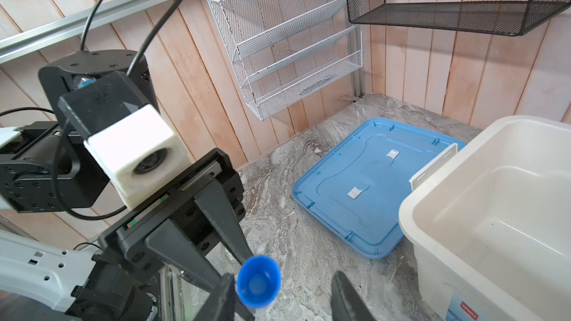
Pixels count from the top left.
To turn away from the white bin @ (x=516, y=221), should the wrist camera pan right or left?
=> left
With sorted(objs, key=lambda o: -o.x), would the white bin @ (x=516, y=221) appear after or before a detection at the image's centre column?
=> before
